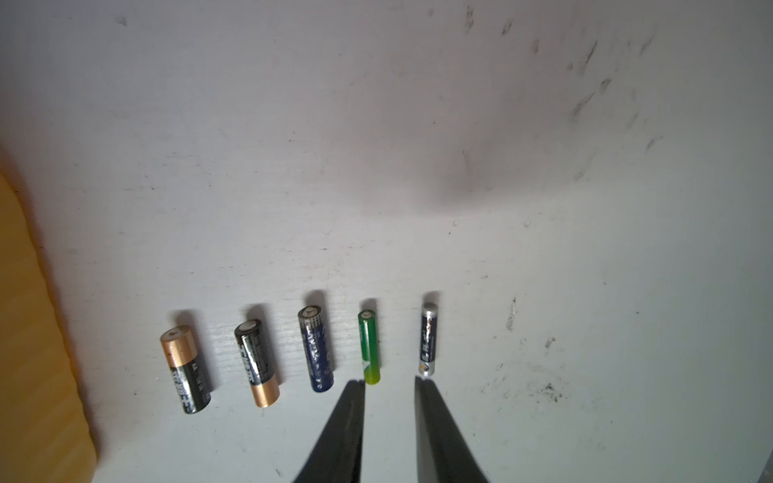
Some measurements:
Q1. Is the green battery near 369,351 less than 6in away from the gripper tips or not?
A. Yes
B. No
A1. A

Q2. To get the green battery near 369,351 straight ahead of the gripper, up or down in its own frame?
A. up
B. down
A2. B

